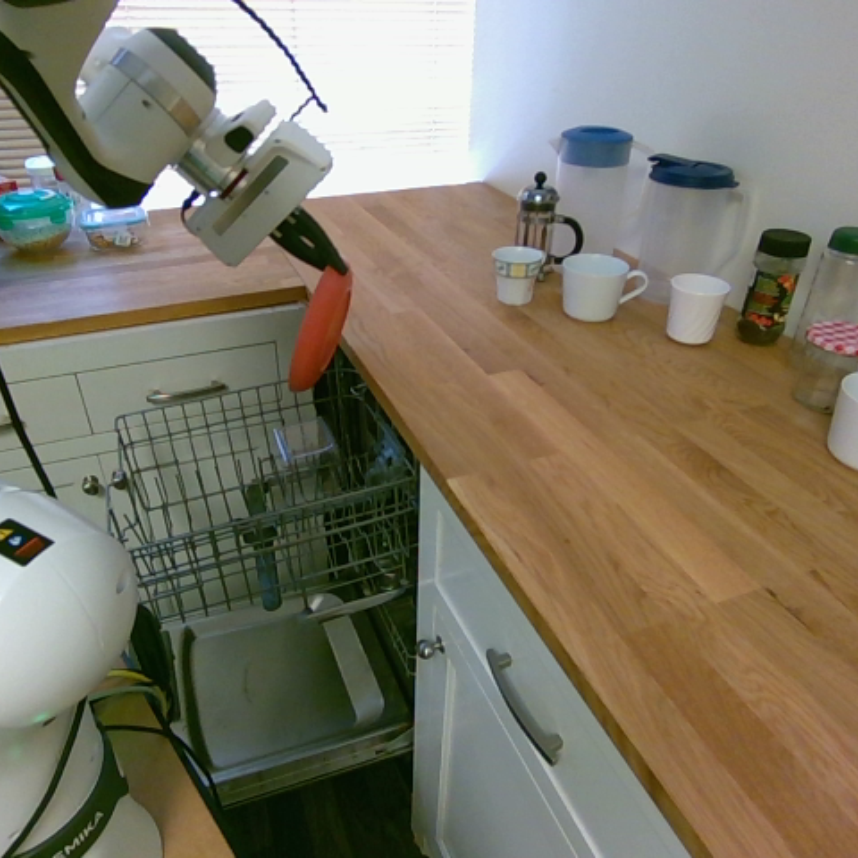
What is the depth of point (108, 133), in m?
0.655
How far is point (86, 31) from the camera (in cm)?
50.3
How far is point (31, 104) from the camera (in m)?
0.542
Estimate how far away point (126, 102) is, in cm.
65.5
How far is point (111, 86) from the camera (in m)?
0.655
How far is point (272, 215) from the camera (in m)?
0.831
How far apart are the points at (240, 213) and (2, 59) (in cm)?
35.0
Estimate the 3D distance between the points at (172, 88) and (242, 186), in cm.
16.1
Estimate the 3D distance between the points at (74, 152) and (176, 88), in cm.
12.2
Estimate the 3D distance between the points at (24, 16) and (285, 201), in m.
0.362
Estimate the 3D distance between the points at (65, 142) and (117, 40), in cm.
18.4
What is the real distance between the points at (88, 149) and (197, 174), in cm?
17.4
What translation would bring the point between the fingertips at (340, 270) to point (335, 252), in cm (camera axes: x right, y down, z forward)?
-0.6, -2.0, -1.1
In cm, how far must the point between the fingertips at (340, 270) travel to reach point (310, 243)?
5.3
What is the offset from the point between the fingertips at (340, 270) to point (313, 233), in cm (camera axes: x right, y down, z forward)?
-3.0, -3.7, -3.7
